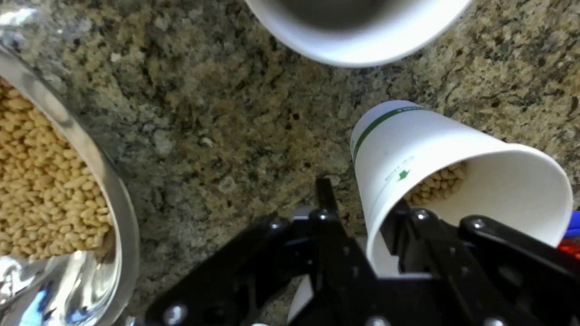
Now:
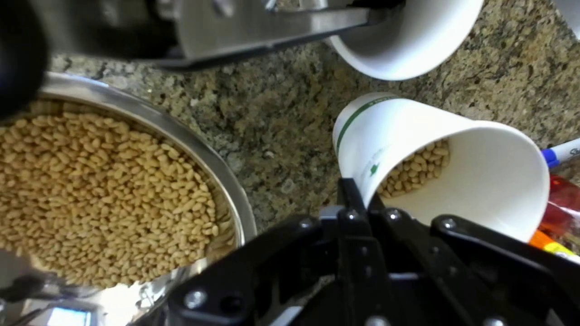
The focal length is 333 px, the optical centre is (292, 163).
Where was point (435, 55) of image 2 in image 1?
[404, 40]
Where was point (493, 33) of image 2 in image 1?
[529, 43]
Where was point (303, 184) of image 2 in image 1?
[246, 186]
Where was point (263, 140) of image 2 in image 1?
[201, 123]
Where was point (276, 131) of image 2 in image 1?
[218, 115]
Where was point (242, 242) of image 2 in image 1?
[120, 244]
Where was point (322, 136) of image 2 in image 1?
[277, 133]
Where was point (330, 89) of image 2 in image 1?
[293, 76]
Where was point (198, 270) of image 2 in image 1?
[90, 261]
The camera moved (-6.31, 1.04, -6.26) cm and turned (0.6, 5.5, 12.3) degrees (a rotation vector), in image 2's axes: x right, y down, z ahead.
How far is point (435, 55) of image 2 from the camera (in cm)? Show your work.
In image 1: (404, 40)
Lens distortion: small
With the camera's turn undone = (404, 40) rotated by (-0.6, -5.5, -12.3) degrees = (342, 30)
Disparity in x = 342 - 435 = -93 px
Pixels from centre = 342 - 292 = 50 px
Depth = (focal length × move right - pixels from centre × move ahead) / disparity = (333 × (-6.31) - 50 × (-6.26)) / (-93) = (-2101.23 - (-313)) / (-93) = -1788.23 / (-93) = 19.2 cm
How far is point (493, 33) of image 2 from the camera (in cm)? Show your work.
In image 1: (529, 43)
Lens distortion: small
With the camera's turn undone = (529, 43) rotated by (-0.6, -5.5, -12.3) degrees = (455, 12)
Disparity in x = 455 - 493 = -38 px
Pixels from centre = 455 - 292 = 163 px
Depth = (focal length × move right - pixels from centre × move ahead) / disparity = (333 × (-6.31) - 163 × (-6.26)) / (-38) = (-2101.23 - (-1020.38)) / (-38) = -1080.85 / (-38) = 28.4 cm
